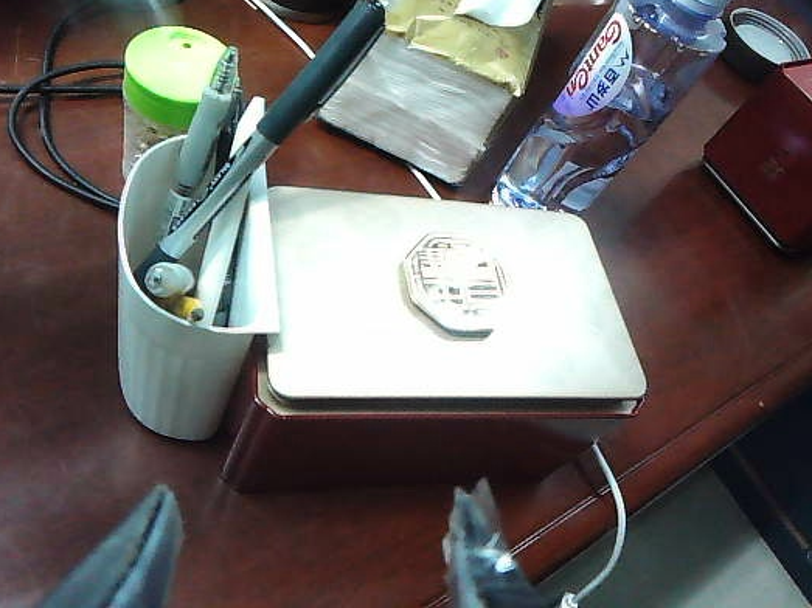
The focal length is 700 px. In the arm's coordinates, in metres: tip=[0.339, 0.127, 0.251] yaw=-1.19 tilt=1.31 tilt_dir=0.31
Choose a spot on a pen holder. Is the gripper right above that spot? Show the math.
Pen holder: pixel (185, 335)
Spot straight below the gripper: below the image
Offset right in the image ≈ -0.029 m
Offset up in the image ≈ 0.092 m
Image right, in the arm's axes = (cos(yaw), sin(yaw)) = (cos(-1.19), sin(-1.19)) = (0.372, -0.928)
Image up, in the arm's axes = (-sin(yaw), cos(yaw)) = (0.928, 0.372)
Move = offset right × image right + offset up × image up = -0.029 × (0.372, -0.928) + 0.092 × (0.928, 0.372) = (0.075, 0.061) m
Goal = tip + move = (0.339, 0.127) + (0.075, 0.061) = (0.414, 0.188) m
Length of the move = √(0.075² + 0.061²) = 0.097 m
Lined up (within 0.02 m)? 0.097 ≥ 0.02, so no
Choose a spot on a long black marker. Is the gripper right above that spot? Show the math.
Long black marker: pixel (286, 109)
Spot straight below the gripper: below the image
Offset right in the image ≈ -0.011 m
Offset up in the image ≈ 0.157 m
Image right, in the arm's axes = (cos(yaw), sin(yaw)) = (cos(-1.19), sin(-1.19)) = (0.372, -0.928)
Image up, in the arm's axes = (-sin(yaw), cos(yaw)) = (0.928, 0.372)
Move = offset right × image right + offset up × image up = -0.011 × (0.372, -0.928) + 0.157 × (0.928, 0.372) = (0.142, 0.069) m
Goal = tip + move = (0.339, 0.127) + (0.142, 0.069) = (0.481, 0.196) m
Length of the move = √(0.142² + 0.069²) = 0.158 m
Lined up (within 0.02 m)? 0.158 ≥ 0.02, so no
